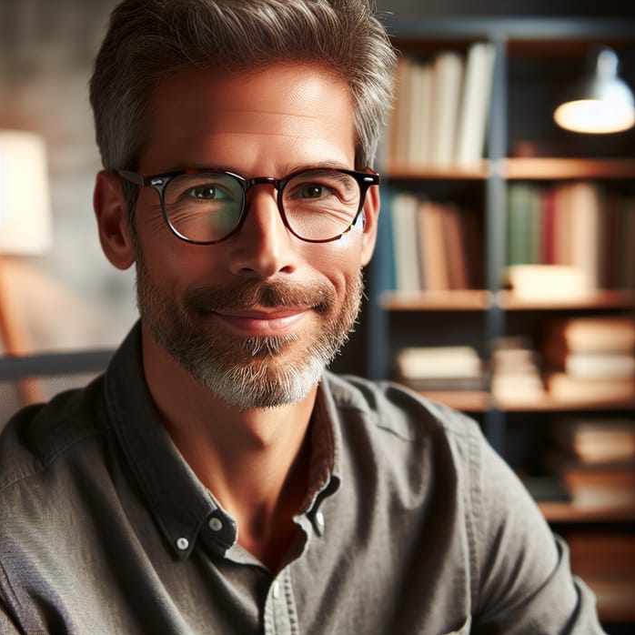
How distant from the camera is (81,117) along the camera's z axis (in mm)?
3154

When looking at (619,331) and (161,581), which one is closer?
(161,581)

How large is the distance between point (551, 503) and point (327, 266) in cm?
222

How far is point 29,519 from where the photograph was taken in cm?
86

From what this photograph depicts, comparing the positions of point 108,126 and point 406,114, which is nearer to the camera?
point 108,126

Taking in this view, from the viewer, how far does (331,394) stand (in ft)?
3.92

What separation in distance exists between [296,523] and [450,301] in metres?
1.92

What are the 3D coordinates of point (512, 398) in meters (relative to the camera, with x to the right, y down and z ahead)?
(0.75, 0.31, 2.86)

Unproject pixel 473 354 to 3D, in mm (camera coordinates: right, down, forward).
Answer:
(612, 145, 2920)

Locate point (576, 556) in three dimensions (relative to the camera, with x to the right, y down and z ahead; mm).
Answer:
(999, 922, 2873)

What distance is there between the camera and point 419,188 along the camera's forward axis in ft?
10.4

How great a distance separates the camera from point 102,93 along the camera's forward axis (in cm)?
105

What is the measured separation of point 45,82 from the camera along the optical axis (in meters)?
3.13

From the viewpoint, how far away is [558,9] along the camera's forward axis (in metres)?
3.25

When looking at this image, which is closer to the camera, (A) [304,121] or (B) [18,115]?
(A) [304,121]

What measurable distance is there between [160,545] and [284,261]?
0.39 m

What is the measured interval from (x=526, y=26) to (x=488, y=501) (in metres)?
2.21

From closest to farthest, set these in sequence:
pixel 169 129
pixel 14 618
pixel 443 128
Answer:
pixel 14 618
pixel 169 129
pixel 443 128

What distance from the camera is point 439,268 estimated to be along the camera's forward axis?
2908 mm

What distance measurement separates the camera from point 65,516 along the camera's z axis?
0.89m

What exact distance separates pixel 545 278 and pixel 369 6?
1954 mm

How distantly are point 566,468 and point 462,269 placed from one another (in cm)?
87

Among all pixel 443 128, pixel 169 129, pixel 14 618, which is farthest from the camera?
pixel 443 128
